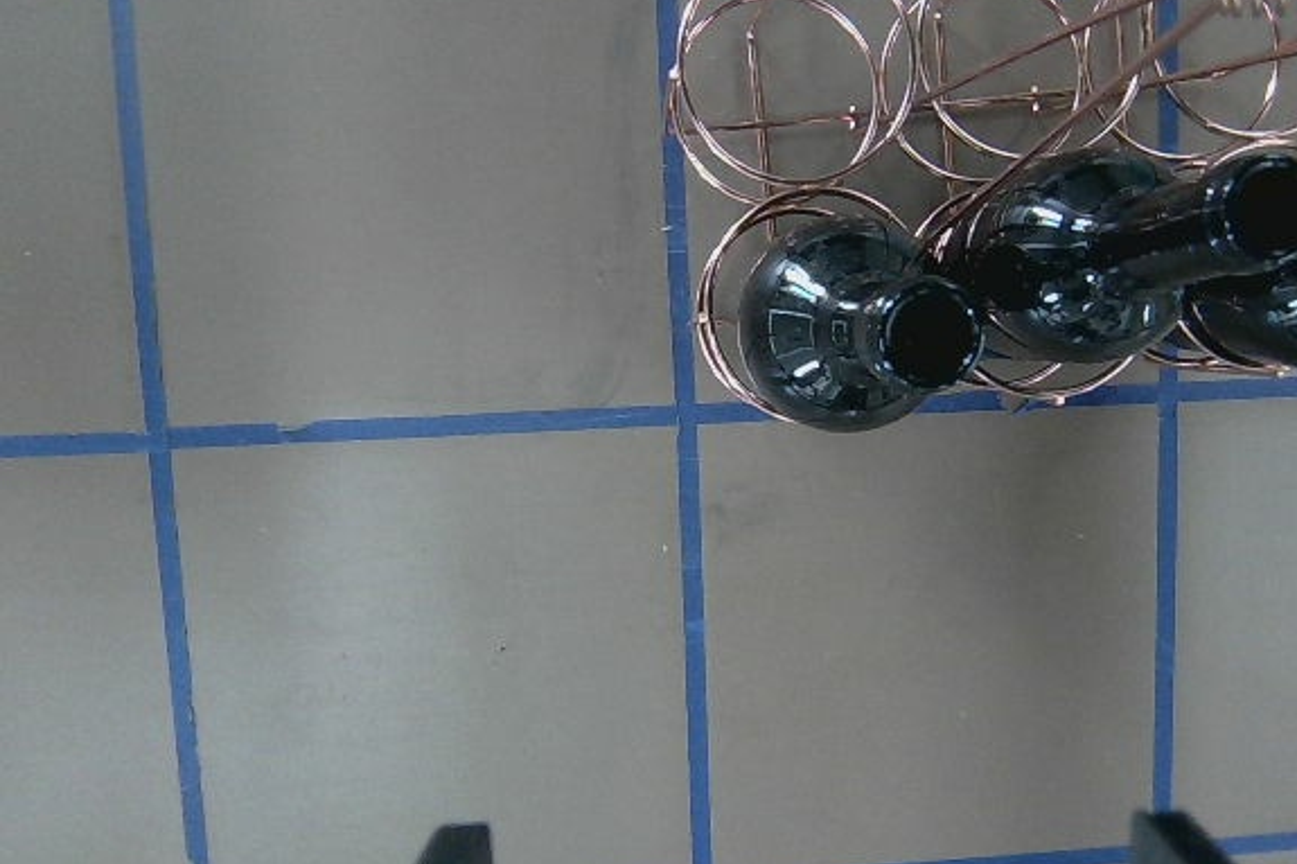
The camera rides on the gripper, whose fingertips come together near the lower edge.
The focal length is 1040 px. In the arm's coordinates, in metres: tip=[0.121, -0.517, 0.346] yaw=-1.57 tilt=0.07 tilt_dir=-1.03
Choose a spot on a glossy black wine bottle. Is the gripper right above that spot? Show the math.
Glossy black wine bottle: pixel (853, 328)
Spot straight below the gripper: (710, 534)
Offset right in the image: about 0.030 m
Offset up in the image: about 0.085 m
Image right, in the arm's axes = (cos(yaw), sin(yaw)) = (cos(-1.57), sin(-1.57)) = (0.001, -1.000)
Image up, in the arm's axes = (-sin(yaw), cos(yaw)) = (1.000, 0.001)
Move = offset right * image right + offset up * image up = 0.030 * (0.001, -1.000) + 0.085 * (1.000, 0.001) = (0.085, -0.030) m
New position = tip + move = (0.121, -0.517) + (0.085, -0.030) = (0.206, -0.547) m
Distance to move = sqrt(0.085^2 + (-0.030)^2) = 0.090 m
Lined up (within 0.02 m)? 0.090 >= 0.02, so no
